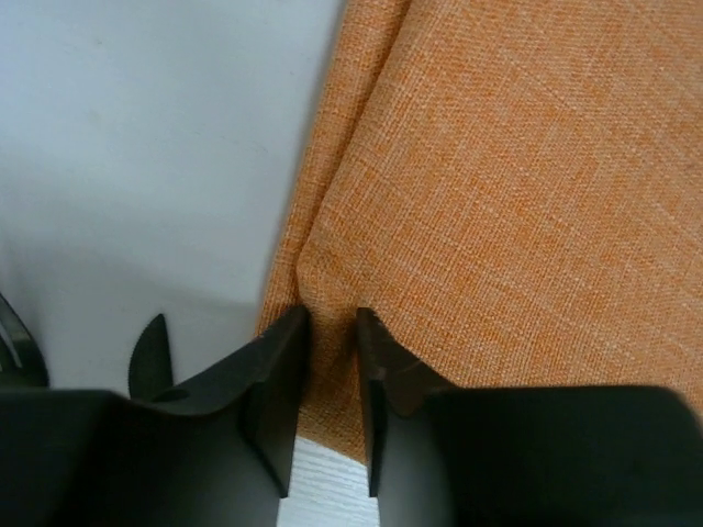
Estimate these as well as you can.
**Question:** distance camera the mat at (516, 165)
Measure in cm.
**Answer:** 15.9 centimetres

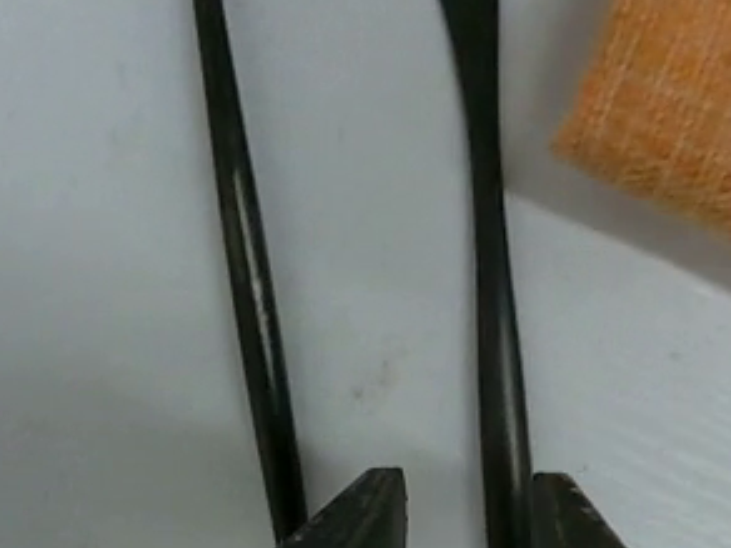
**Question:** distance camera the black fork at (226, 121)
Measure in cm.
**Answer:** 18.1 centimetres

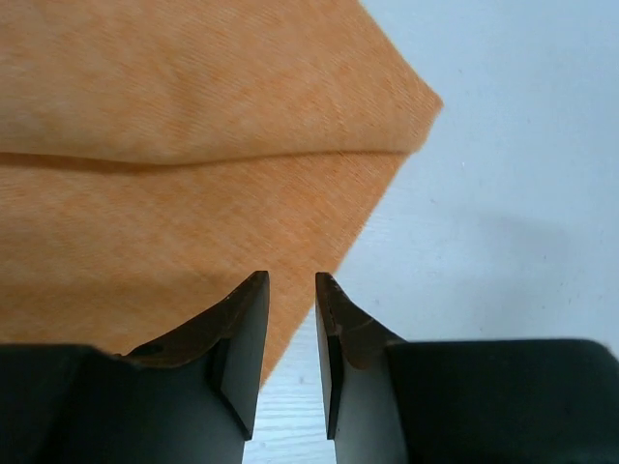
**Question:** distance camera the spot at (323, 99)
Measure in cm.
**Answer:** 20.8 centimetres

